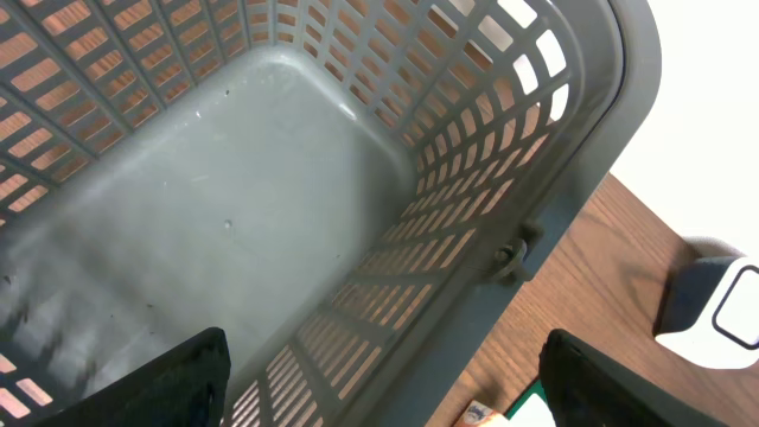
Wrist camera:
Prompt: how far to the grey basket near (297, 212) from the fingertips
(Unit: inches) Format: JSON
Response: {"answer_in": 11.7}

